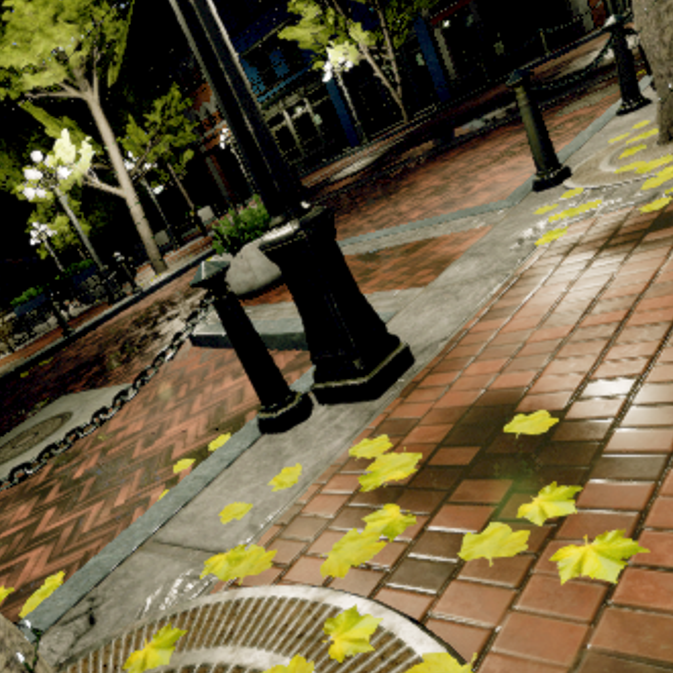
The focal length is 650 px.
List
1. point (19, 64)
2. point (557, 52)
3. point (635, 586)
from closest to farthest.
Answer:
point (635, 586), point (19, 64), point (557, 52)

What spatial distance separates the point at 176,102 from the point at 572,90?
8.97m

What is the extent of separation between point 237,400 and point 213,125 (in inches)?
1350

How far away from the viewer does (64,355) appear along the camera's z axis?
37.8ft

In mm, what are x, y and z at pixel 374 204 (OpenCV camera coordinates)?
(505, -1969, 10641)

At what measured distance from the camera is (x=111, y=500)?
3.68 meters

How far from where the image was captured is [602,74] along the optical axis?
12285mm

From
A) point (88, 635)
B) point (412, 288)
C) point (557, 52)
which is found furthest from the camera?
point (557, 52)

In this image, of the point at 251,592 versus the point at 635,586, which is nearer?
the point at 635,586

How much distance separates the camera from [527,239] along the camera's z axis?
4422mm

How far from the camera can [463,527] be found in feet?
6.34

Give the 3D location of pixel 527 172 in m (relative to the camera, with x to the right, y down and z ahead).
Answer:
(1.89, -1.63, 7.35)

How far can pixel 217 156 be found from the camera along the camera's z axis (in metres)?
39.1

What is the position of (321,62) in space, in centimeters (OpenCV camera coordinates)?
(-87, -1110, 2872)

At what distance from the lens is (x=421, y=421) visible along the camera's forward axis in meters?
2.71

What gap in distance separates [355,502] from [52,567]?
6.12 ft

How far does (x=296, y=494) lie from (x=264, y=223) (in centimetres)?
464

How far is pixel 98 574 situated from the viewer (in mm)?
2509

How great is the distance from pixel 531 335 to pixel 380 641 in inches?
71.1

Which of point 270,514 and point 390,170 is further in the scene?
point 390,170

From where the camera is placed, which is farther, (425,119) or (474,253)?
(425,119)

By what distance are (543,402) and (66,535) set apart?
265 cm

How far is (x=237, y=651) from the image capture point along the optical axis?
1732 millimetres
